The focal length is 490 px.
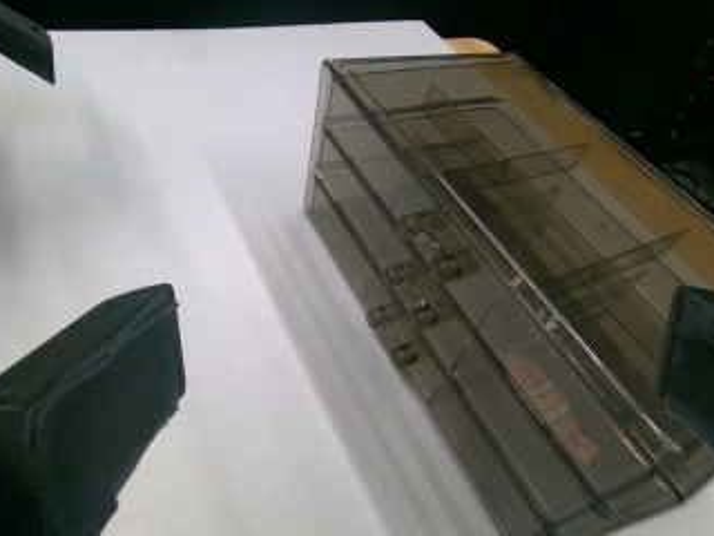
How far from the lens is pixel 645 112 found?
1395mm

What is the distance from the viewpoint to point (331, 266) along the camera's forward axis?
0.30 metres

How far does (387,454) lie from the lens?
0.23 meters

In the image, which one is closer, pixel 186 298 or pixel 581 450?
pixel 581 450

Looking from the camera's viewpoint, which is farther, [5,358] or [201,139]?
[201,139]

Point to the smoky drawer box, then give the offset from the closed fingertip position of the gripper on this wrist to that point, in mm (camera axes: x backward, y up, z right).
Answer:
(496, 291), offset (-66, -2, 39)

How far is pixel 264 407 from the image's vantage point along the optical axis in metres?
0.23

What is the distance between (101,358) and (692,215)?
0.827ft

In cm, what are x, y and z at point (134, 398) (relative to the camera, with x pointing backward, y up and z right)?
(-7.4, -2.0, -3.3)

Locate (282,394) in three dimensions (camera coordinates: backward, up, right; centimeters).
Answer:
(-23.9, -6.2, -3.6)

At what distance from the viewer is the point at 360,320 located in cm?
27.5

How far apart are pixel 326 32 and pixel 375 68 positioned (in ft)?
0.94

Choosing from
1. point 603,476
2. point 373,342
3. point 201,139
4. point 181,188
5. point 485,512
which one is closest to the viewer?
point 603,476

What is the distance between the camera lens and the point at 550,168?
0.27 meters

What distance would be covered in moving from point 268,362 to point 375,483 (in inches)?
3.10

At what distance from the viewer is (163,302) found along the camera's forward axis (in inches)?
3.27

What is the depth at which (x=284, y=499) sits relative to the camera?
0.21m

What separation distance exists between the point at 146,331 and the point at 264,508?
157mm
